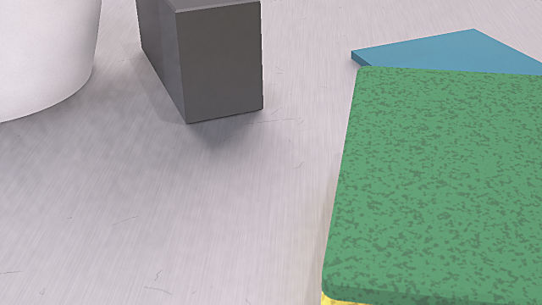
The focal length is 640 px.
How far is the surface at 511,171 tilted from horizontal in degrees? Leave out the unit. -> 0
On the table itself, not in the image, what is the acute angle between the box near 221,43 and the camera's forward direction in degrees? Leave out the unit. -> 21
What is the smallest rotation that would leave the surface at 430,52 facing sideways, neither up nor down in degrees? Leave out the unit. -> 90
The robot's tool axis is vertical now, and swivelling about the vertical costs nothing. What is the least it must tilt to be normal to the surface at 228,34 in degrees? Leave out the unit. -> 90
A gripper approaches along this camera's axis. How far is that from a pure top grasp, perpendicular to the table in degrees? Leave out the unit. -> 59
